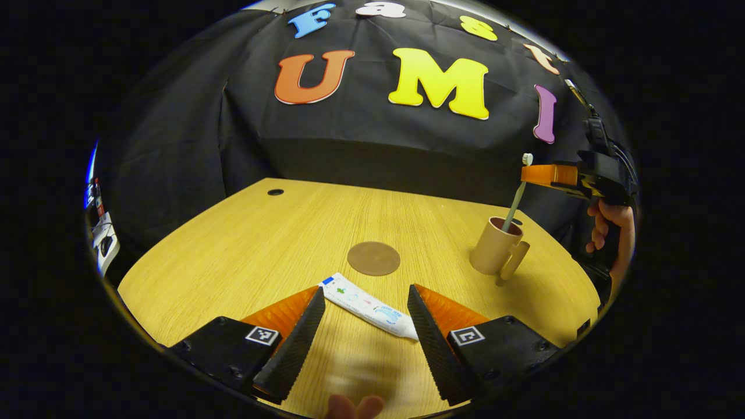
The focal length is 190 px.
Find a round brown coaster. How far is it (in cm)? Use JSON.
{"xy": [373, 258], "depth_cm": 31.2}
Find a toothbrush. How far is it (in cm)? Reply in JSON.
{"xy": [515, 201], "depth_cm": 23.8}
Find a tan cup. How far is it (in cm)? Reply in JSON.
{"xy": [496, 253], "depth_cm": 25.8}
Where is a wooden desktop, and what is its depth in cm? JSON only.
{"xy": [233, 261], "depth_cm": 25.2}
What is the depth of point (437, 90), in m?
0.46
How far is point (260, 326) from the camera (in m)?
0.07
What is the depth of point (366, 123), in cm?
53.6
